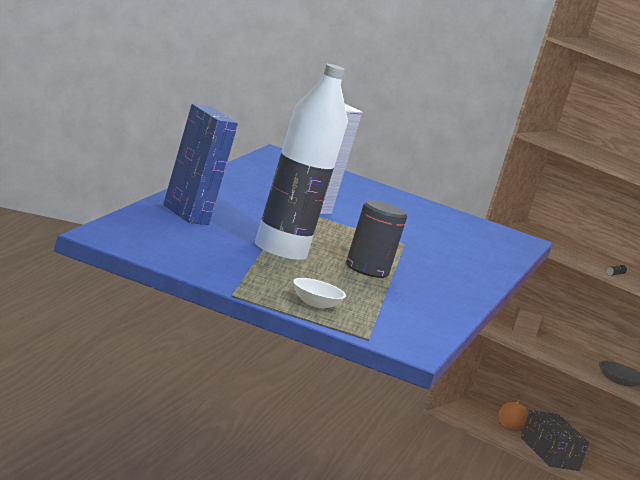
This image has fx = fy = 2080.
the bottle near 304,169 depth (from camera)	10.8ft
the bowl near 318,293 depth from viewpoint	10.3ft
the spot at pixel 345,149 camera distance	12.0ft
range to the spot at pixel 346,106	12.0ft
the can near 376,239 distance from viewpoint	11.0ft
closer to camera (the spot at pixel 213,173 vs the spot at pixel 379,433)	the spot at pixel 213,173
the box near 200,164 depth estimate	11.0ft
